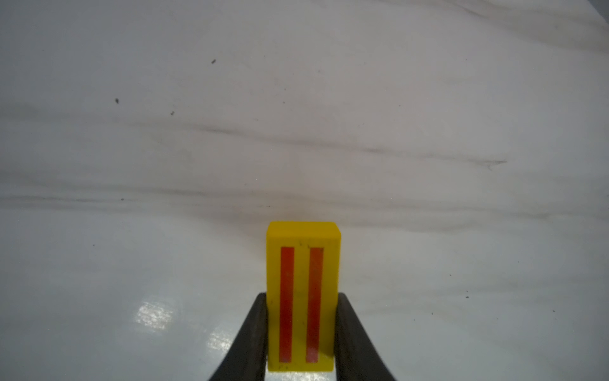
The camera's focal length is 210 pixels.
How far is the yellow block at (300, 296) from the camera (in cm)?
7.7
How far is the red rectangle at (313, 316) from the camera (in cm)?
7.9
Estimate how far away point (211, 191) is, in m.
0.114
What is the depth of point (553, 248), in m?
0.159
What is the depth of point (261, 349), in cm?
7.6
